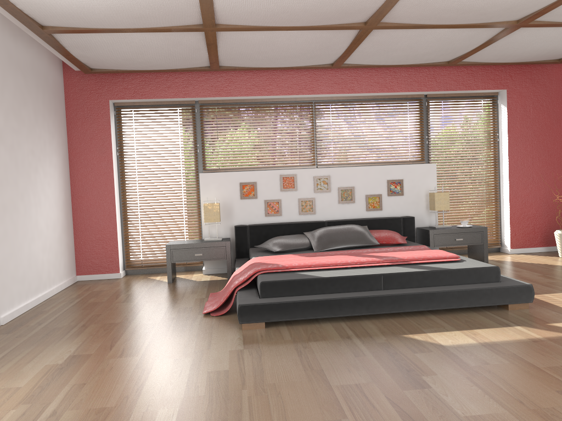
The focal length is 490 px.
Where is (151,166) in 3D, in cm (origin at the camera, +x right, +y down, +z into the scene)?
(-157, -54, 593)

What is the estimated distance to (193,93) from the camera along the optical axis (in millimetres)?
5780

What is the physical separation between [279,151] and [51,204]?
2.67m

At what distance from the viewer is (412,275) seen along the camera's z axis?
12.0 feet

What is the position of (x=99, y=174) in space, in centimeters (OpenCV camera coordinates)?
(-213, -42, 571)

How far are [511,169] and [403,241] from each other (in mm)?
2120

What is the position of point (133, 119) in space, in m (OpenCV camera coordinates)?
(-1.80, -1.12, 5.95)

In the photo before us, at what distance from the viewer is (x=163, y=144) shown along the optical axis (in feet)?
19.5

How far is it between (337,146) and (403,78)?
1163mm

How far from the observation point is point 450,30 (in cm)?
448

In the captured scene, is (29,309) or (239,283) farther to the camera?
(29,309)

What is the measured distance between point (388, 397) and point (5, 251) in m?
3.30

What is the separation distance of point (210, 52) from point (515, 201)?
423cm

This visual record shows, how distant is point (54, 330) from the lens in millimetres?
3631

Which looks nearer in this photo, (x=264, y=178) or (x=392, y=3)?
(x=392, y=3)

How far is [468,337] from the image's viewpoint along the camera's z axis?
3.03 m

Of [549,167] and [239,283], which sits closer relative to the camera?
[239,283]

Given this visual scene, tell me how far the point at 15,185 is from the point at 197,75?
2.45 m

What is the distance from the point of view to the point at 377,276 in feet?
11.9

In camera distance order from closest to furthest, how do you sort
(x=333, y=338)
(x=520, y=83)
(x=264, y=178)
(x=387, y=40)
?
1. (x=333, y=338)
2. (x=387, y=40)
3. (x=264, y=178)
4. (x=520, y=83)

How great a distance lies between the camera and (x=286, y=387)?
2.40 m

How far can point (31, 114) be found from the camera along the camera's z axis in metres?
4.65

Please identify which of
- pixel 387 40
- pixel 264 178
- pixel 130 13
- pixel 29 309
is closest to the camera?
pixel 130 13
